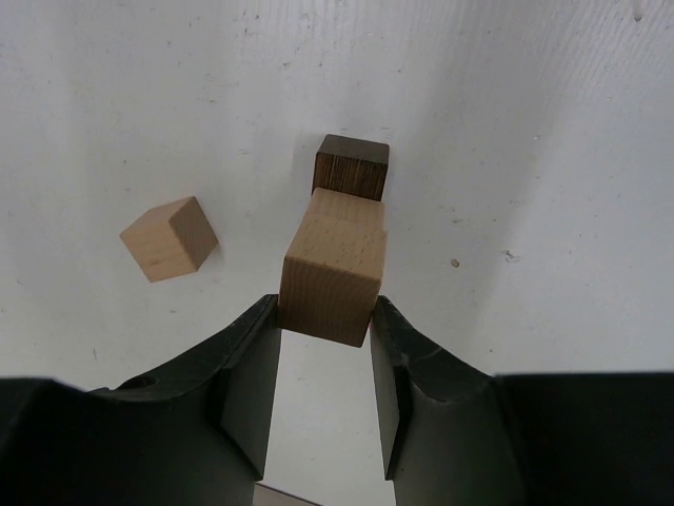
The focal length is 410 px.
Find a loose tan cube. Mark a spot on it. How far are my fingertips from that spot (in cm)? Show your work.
Where the fingertips would meet: pixel (323, 304), depth ≈ 14.9 cm
Loose tan cube: pixel (169, 239), depth ≈ 19.4 cm
Ahead = object depth − fingertip depth = 19.4 − 14.9 = 4.5 cm
Right of the fingertips ≈ -7.5 cm
Down from the fingertips ≈ -2.5 cm
Total distance = √(ahead² + right² + down²) = √(4.5² + (-7.5)² + (-2.5)²) = 9.1 cm
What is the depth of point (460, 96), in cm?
17.4
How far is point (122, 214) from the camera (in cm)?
22.5
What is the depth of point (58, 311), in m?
0.270
